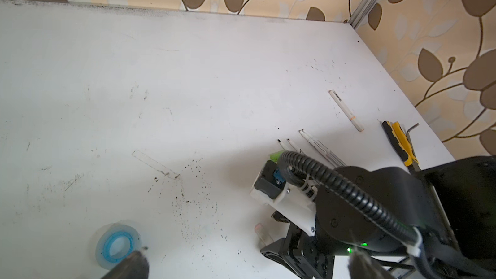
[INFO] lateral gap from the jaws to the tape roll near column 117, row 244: 0.18 m to the left.
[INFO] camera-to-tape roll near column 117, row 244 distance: 0.28 m.
